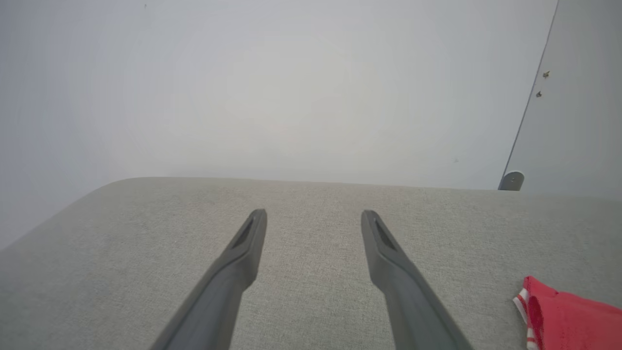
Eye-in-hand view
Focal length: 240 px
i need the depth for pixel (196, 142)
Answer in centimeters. I'd estimate 64.6 cm.
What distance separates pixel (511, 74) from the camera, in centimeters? 42.7 cm.
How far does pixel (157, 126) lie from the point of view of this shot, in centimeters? Around 64.5 cm.
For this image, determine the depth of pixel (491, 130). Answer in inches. The depth is 19.0 in.
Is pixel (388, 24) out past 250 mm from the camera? Yes.
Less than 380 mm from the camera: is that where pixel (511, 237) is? Yes.
